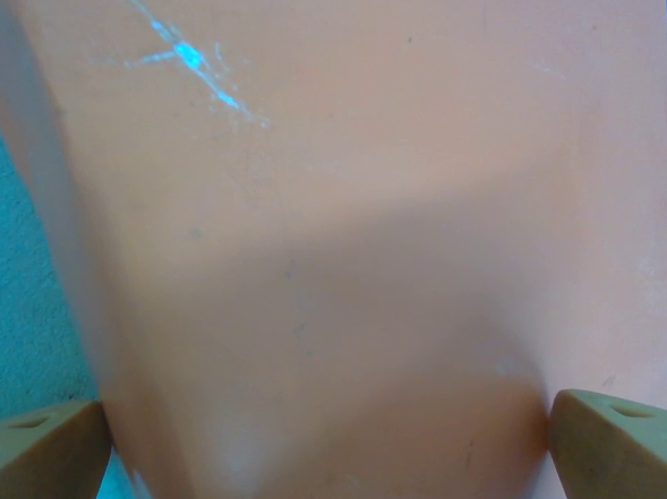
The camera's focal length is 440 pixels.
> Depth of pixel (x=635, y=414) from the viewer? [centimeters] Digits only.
8.0
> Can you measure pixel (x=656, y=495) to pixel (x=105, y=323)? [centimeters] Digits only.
9.4
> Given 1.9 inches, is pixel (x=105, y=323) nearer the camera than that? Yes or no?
no
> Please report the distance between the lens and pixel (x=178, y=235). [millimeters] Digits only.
76
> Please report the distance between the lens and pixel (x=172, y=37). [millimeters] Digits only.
77
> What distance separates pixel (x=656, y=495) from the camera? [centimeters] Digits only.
6.6
